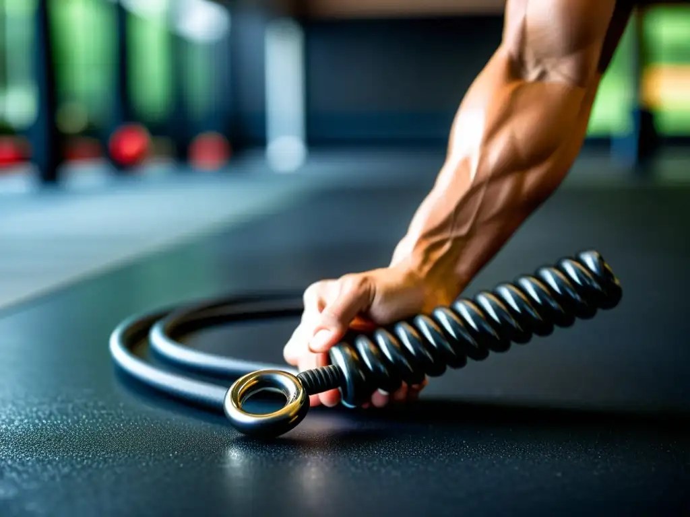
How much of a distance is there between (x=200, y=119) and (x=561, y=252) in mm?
10276

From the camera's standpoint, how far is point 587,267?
0.93 meters

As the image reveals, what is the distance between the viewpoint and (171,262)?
2.56 metres

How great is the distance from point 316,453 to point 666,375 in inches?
23.5

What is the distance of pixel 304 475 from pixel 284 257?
6.37 ft

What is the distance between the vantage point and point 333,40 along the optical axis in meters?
13.4

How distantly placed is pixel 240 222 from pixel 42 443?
3107 millimetres

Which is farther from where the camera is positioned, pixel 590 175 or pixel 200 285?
pixel 590 175

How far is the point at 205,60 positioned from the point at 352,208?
28.4ft

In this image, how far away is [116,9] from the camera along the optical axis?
8.41m

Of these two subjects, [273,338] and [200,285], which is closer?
[273,338]

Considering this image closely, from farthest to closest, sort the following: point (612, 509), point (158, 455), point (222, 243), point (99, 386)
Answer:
point (222, 243)
point (99, 386)
point (158, 455)
point (612, 509)

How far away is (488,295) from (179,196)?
16.6 ft

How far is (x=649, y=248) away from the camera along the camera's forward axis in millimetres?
2840

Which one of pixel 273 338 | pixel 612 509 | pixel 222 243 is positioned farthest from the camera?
pixel 222 243

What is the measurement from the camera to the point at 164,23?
10508mm

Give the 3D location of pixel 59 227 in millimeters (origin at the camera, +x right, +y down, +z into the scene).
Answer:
(-1320, -142, 3746)

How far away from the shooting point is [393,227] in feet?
11.9

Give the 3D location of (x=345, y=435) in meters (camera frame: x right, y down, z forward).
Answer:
(0.00, 0.20, 0.89)

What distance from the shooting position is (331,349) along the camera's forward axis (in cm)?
91

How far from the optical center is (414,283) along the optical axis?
0.97 meters

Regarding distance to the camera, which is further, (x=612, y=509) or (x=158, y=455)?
(x=158, y=455)

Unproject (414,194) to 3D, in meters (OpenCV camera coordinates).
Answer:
(0.49, -0.44, 5.65)
